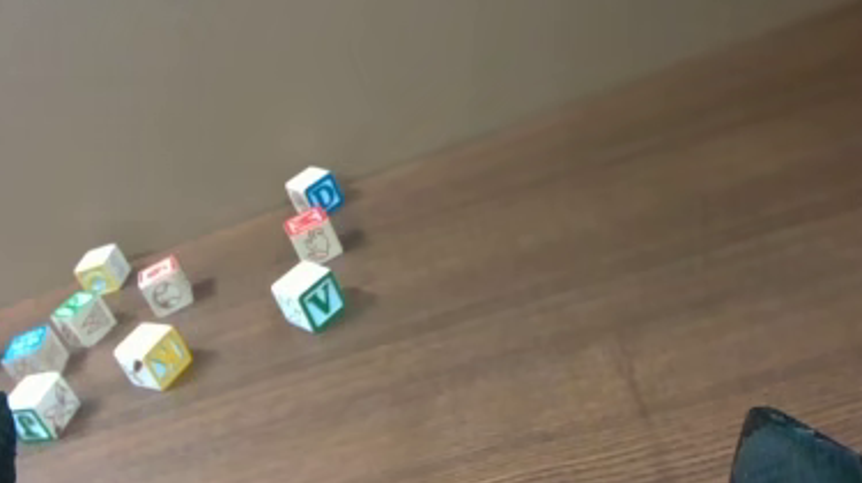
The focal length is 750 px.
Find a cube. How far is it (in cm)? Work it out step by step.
Pixel: (155, 355)
Edges: (129, 380), (176, 332)
Size in the image = sqrt((176 - 129)**2 + (380 - 332)**2) = 67 px
Actual size ~ 4.2 cm
Distance from the camera = focal length * actual size / size in the image = 750 * 4.2 / 67 = 47.0 cm
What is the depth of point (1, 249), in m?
0.65
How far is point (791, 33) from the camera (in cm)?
56.2
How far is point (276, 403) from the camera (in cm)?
41.0
